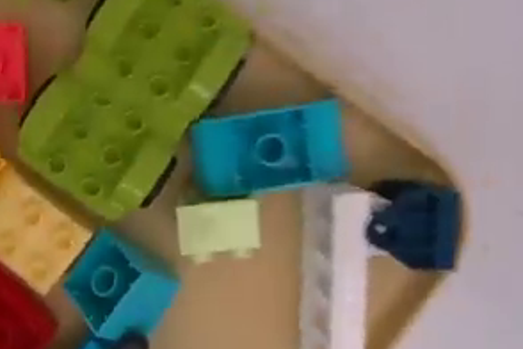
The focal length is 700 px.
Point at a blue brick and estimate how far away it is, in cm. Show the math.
Position in the image: (283, 146)
Endpoints: (192, 162), (341, 139)
Size in the image = √((341 − 192)² + (162 − 139)²) = 151 px
Real size ≈ 6.1 cm
Distance from the camera = focal length × real size ÷ size in the image = 700 × 6.1 ÷ 151 = 28.3 cm
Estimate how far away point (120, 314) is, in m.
0.279
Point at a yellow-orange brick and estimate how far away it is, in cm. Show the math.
Position in the image: (15, 225)
Endpoints: (0, 262), (49, 201)
Size in the image = √((49 − 0)² + (262 − 201)²) = 78 px
Real size ≈ 3.3 cm
Distance from the camera = focal length × real size ÷ size in the image = 700 × 3.3 ÷ 78 = 29.6 cm
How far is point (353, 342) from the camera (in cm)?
26.7
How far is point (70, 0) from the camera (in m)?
0.298
